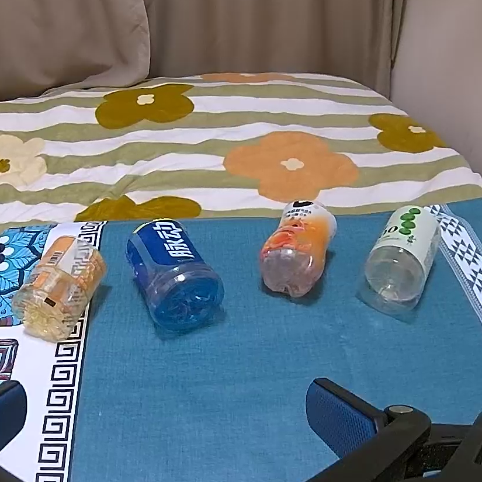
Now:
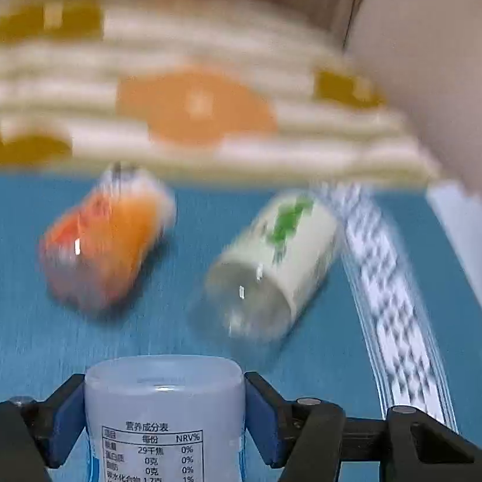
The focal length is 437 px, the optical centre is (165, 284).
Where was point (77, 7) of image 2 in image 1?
[166, 92]
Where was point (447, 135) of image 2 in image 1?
out of view
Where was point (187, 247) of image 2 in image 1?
[342, 253]
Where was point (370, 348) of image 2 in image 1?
[471, 301]
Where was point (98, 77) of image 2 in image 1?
[203, 149]
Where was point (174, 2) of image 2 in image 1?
[244, 79]
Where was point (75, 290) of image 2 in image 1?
[287, 280]
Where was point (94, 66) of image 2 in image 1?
[196, 142]
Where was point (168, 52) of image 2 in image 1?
[254, 124]
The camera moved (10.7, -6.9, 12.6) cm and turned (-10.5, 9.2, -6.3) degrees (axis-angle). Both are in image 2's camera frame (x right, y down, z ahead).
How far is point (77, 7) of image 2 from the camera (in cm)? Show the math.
Match in image 1: (166, 92)
Lens distortion: too large to triangulate
Depth by eye: about 87.2 cm
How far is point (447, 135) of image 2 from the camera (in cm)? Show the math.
Match in image 1: out of view, so can't triangulate
Depth by eye: about 81.5 cm
